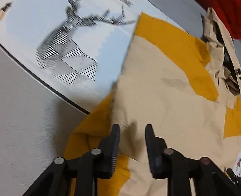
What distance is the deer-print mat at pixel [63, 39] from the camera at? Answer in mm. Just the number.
191
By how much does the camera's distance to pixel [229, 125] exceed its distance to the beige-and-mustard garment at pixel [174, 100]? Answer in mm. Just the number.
70
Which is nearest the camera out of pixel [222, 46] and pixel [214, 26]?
pixel [222, 46]
